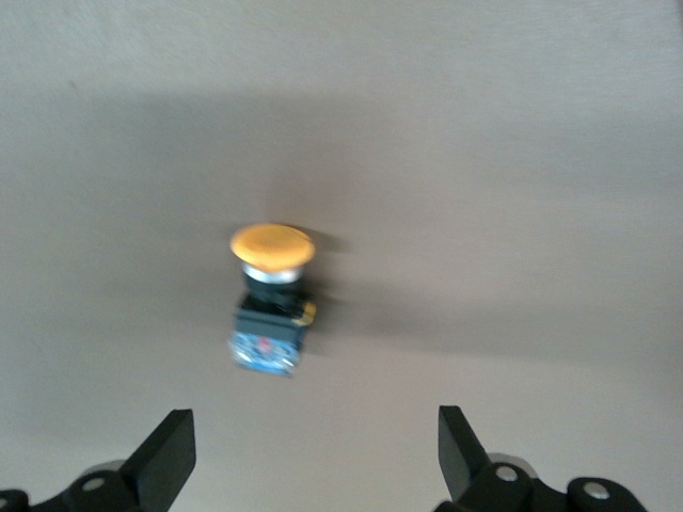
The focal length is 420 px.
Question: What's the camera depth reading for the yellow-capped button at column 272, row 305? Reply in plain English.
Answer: The depth is 8.4 inches.

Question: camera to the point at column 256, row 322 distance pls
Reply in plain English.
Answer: 8.5 inches.

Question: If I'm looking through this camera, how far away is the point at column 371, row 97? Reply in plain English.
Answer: It's roughly 7.5 inches from the lens.

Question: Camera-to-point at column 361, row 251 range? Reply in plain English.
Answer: Maybe 8.8 inches.

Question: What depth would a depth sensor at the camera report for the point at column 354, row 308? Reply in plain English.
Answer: It's 9.4 inches away.

